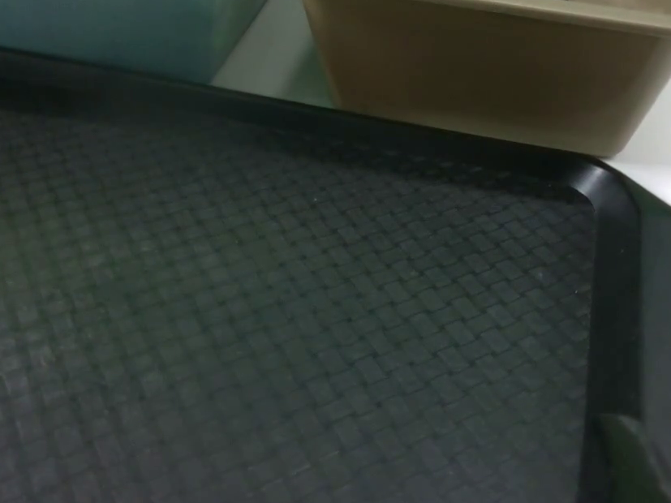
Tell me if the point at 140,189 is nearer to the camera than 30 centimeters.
no

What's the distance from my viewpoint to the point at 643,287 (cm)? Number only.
28.1

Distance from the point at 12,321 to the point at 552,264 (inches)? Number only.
9.0

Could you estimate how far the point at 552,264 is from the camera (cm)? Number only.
33.3

